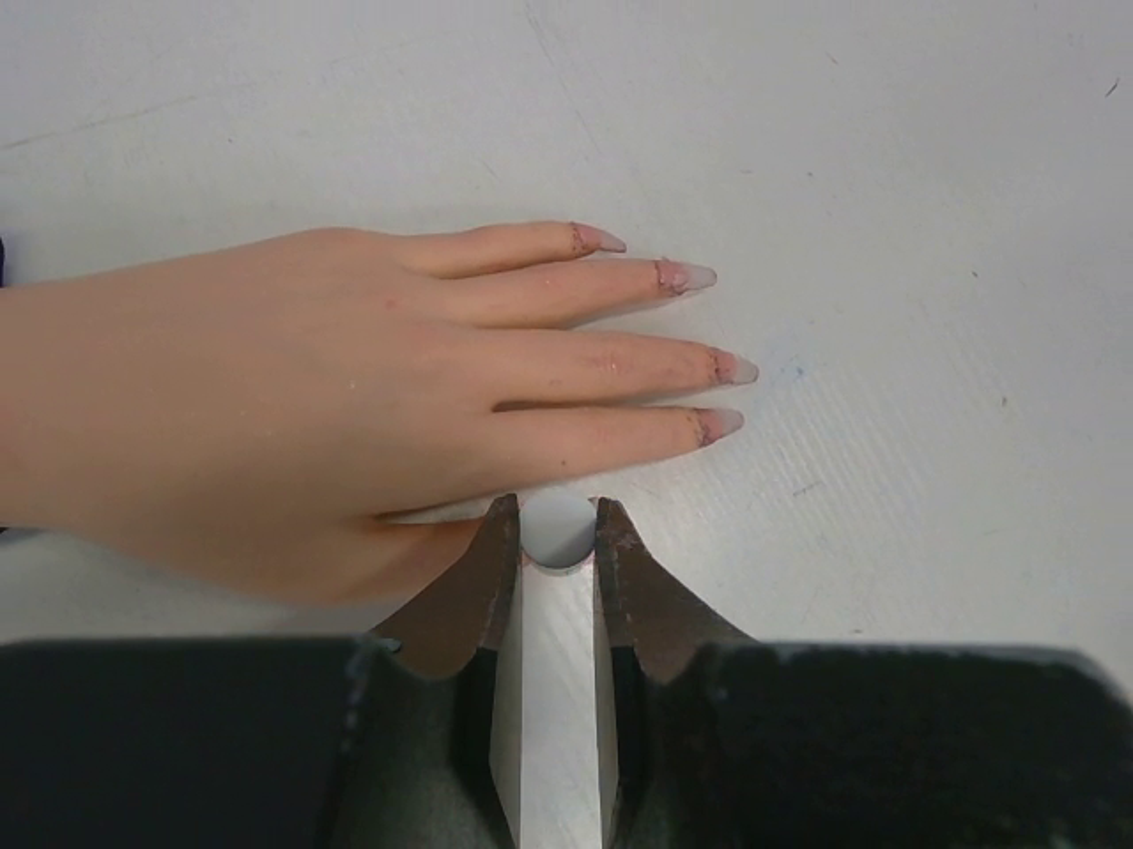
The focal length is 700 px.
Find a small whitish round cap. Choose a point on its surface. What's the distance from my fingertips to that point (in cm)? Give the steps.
Where the fingertips would meet: pixel (563, 515), depth ≈ 14.9 cm
Small whitish round cap: pixel (556, 517), depth ≈ 12.9 cm
Forward = object depth − fingertip depth = 12.9 − 14.9 = -2.0 cm
Right of the fingertips ≈ -0.1 cm
Down from the fingertips ≈ -0.2 cm
Straight-line distance = √(forward² + right² + down²) = √((-2.0)² + (-0.1)² + (-0.2)²) = 2.0 cm
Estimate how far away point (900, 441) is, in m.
0.218
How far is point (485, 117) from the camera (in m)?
0.209
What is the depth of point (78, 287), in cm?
13.9
